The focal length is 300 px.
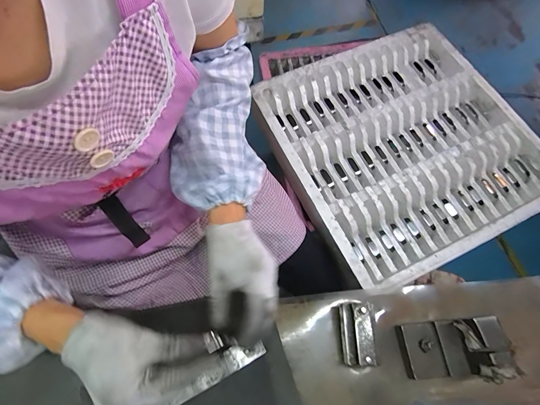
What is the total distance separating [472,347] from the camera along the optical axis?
35.1cm

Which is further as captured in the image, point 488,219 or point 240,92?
point 488,219

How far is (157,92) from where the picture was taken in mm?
266

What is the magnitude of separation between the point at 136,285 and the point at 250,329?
29.0cm

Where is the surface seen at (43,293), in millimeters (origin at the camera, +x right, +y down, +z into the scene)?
(-223, 89, 288)

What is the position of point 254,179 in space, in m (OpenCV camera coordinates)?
(-0.019, -0.028, 0.360)

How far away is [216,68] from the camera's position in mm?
366

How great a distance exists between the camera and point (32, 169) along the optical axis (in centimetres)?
21.7

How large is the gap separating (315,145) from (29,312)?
1.864 ft

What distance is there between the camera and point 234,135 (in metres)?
0.376

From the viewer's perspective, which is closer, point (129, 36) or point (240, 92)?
point (129, 36)

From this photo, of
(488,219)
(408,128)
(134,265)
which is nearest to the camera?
(134,265)

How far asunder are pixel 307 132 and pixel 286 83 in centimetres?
13.4

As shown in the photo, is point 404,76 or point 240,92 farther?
point 404,76

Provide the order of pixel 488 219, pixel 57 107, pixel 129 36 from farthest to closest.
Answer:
pixel 488 219
pixel 129 36
pixel 57 107

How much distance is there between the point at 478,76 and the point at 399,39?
8.60 inches

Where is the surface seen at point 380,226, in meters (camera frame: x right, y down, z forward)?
(0.233, 0.051, 0.641)

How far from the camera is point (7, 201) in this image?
0.244 m

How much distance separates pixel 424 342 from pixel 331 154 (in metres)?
0.423

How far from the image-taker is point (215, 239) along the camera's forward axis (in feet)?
1.074

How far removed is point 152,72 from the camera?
250 mm

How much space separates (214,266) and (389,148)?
1.800 feet

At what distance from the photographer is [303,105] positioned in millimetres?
741
